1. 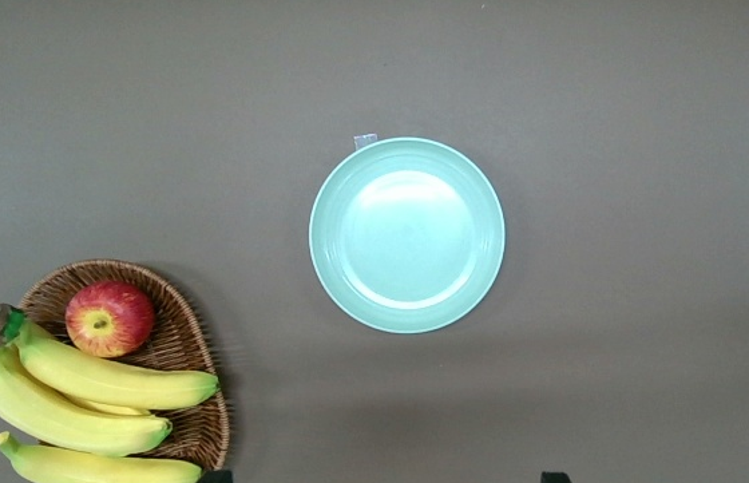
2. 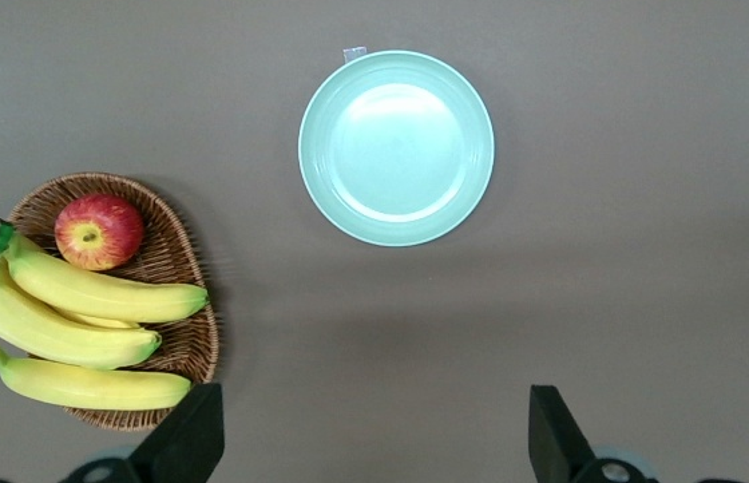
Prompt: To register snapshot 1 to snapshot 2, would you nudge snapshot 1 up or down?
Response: Up.

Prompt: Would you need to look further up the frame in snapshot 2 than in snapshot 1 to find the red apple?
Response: Yes.

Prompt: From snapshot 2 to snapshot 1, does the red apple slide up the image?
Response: No.

